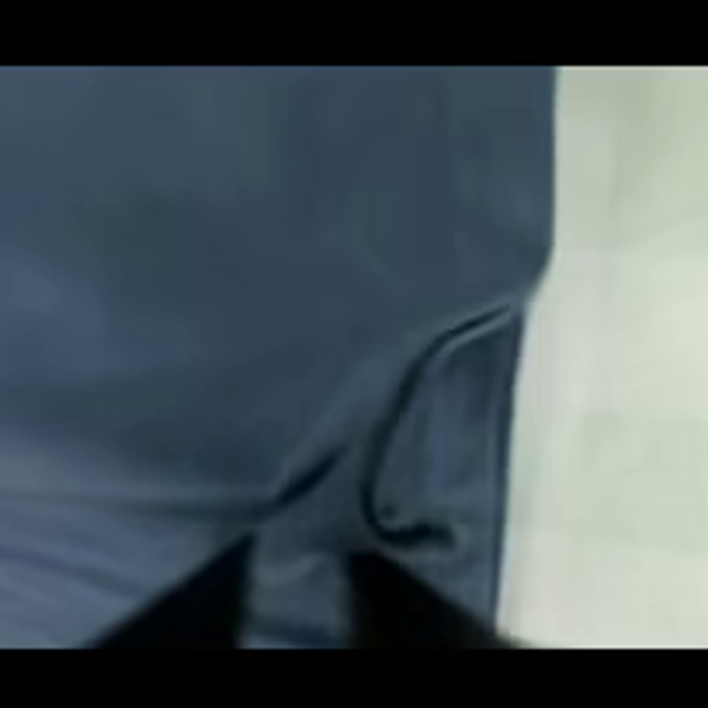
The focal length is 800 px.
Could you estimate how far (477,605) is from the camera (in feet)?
0.734

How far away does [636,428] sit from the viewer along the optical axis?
0.203 meters

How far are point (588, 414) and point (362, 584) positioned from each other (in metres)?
0.077

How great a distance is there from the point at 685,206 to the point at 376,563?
0.334 ft

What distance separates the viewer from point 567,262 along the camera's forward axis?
190mm

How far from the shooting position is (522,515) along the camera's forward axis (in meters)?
0.218

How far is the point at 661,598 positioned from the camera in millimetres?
222

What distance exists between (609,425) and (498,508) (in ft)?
0.116

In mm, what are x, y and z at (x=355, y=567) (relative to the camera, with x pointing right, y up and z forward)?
(0, -47, 173)

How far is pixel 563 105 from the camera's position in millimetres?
179

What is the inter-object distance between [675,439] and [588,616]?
0.206ft

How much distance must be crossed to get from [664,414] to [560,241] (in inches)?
2.04

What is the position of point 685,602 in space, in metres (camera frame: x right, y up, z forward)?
(0.089, -0.067, 0.220)

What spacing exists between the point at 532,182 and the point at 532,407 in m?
0.059

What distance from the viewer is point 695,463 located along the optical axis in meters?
0.203

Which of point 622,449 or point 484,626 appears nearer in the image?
point 484,626

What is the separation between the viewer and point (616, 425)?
0.671 feet

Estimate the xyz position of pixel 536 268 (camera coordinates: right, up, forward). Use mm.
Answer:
(41, 19, 185)

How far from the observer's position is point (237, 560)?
171 millimetres
